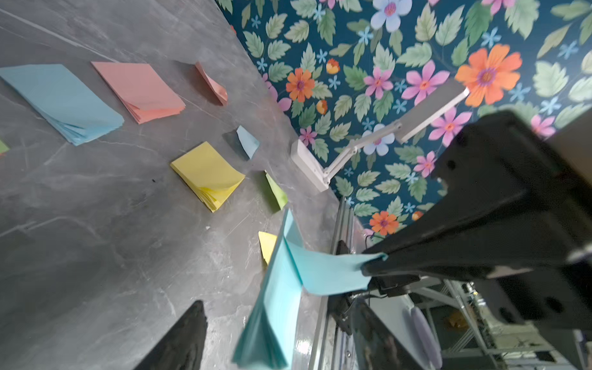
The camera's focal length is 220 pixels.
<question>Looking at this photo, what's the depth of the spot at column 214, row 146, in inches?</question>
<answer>13.2</answer>
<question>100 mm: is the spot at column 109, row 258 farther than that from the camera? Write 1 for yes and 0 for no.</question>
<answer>1</answer>
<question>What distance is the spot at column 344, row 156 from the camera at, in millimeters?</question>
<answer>565</answer>
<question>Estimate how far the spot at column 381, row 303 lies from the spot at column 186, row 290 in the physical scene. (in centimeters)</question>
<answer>57.1</answer>
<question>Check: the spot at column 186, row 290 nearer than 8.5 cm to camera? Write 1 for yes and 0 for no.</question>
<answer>0</answer>
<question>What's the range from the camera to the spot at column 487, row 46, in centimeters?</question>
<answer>53.4</answer>
